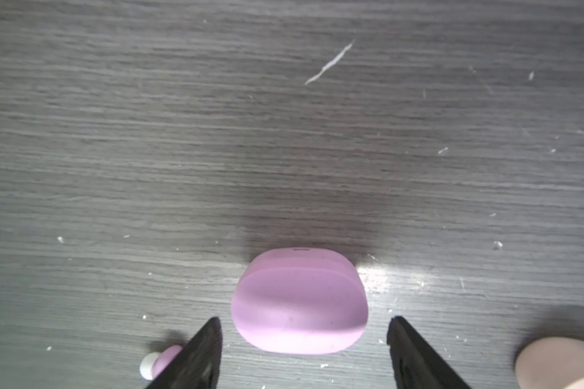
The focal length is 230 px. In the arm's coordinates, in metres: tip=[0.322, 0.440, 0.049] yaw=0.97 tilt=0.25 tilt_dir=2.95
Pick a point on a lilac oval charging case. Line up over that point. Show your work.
Lilac oval charging case: pixel (311, 277)
Where the gripper would land: (310, 283)
Offset right in the picture ~ 0.002 m
Offset up in the picture ~ 0.020 m
Picture right, in the arm's axes = (cos(yaw), sin(yaw)) = (cos(0.97), sin(0.97)) = (0.565, 0.825)
Picture up, in the arm's axes = (-sin(yaw), cos(yaw)) = (-0.825, 0.565)
Move = offset right * picture right + offset up * picture up = 0.002 * (0.565, 0.825) + 0.020 * (-0.825, 0.565) = (-0.015, 0.013) m
Goal = tip + move = (0.322, 0.440) + (-0.015, 0.013) = (0.307, 0.453) m
Length of the move = sqrt((-0.015)**2 + 0.013**2) = 0.01985 m
Lined up to begin with (within 0.02 m)? 0.01985 < 0.02, so yes
